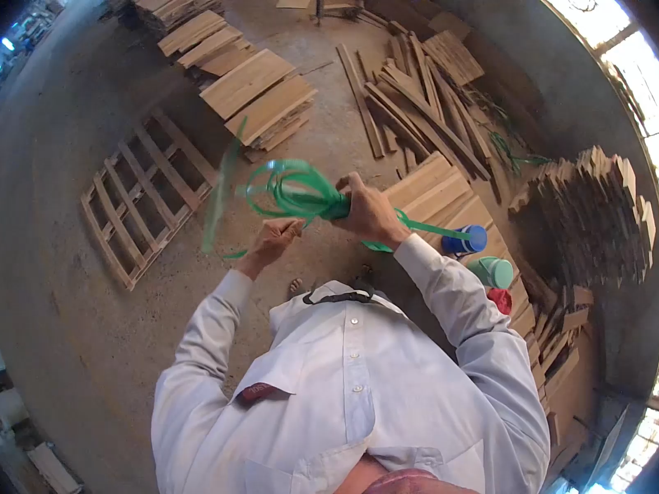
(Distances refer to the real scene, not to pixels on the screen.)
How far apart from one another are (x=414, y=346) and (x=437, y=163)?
122.5 cm

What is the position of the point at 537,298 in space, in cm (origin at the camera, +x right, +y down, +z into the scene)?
(161.4, 36.7, 142.5)

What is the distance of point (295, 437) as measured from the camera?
0.179 metres

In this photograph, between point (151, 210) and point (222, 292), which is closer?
point (222, 292)

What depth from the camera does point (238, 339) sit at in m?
1.430

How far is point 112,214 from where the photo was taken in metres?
1.380

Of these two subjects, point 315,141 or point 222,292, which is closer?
point 222,292

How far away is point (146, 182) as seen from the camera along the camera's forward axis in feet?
4.655

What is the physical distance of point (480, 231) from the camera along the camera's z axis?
97.2 centimetres

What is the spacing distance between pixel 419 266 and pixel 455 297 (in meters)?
0.080

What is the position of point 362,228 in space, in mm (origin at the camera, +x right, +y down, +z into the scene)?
(57, -32, 438)

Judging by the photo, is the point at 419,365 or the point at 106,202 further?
the point at 106,202

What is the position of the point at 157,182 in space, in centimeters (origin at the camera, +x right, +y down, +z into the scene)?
(-119.5, -46.8, 142.5)

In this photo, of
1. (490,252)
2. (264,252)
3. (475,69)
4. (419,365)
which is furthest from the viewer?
(475,69)

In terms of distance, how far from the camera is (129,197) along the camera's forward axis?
1407 mm

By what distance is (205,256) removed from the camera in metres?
1.447

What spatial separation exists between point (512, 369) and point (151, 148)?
2169 mm

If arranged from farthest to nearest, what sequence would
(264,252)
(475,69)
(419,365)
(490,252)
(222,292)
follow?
1. (475,69)
2. (490,252)
3. (264,252)
4. (222,292)
5. (419,365)

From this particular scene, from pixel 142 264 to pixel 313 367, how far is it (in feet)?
5.444

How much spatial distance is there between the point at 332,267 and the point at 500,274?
0.951 metres

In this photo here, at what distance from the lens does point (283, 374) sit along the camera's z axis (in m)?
0.262

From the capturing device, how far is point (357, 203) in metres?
0.434

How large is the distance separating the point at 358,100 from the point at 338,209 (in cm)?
154.4
